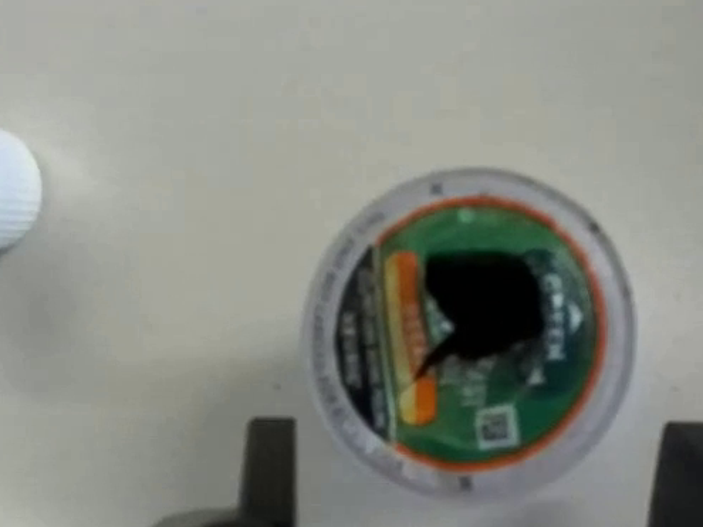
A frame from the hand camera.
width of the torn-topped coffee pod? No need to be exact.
5 centimeters

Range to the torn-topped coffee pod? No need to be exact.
15 centimeters

